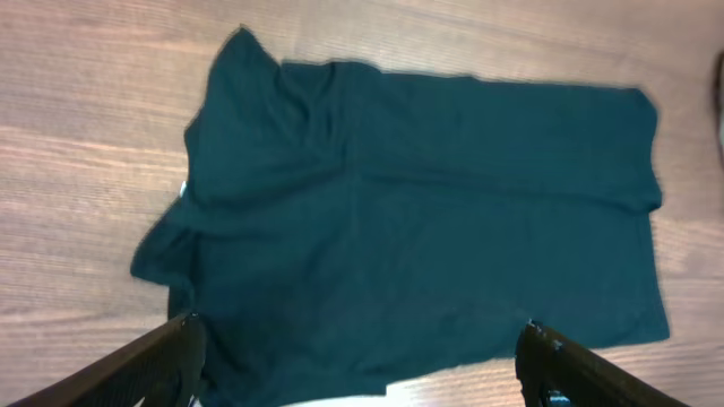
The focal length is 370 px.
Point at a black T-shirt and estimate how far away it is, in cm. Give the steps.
Location: (411, 210)
Opposite edges: (387, 74), (404, 378)
Apparent size = √((404 - 387)² + (378 - 74)²) = 304 px
Real size ≈ 34.1 cm
Depth = focal length × real size / apparent size = 370 × 34.1 / 304 = 41.5 cm
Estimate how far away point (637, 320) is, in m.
0.471
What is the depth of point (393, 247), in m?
0.409
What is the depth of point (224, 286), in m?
0.367
